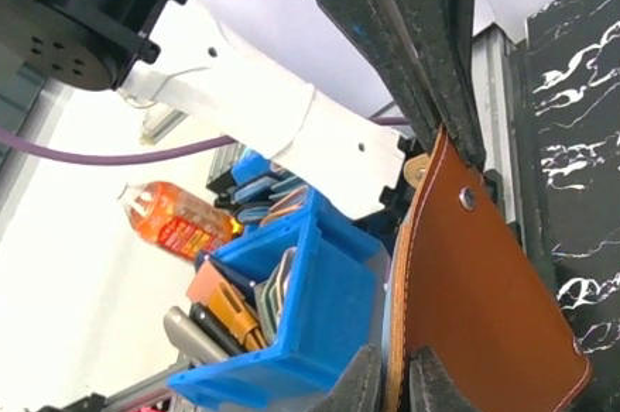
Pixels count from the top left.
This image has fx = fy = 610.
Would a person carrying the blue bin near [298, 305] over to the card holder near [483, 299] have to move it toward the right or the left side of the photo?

right

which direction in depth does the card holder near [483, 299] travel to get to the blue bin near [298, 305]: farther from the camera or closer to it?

farther

